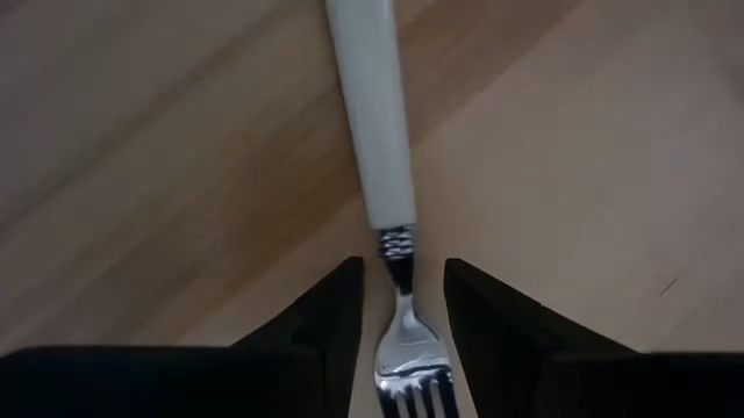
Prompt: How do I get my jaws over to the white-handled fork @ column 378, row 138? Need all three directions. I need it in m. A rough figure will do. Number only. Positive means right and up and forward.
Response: [-0.01, 0.04, 0.00]

